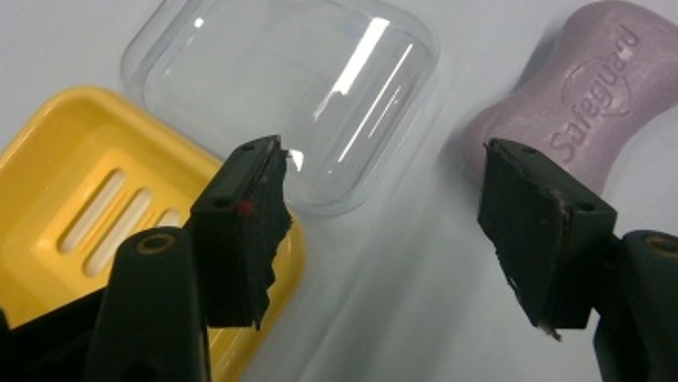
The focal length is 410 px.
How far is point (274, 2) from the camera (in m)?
0.211
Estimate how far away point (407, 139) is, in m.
0.178
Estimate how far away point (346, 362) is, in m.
0.155
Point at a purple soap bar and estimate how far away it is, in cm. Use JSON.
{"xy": [621, 71], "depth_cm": 14.1}
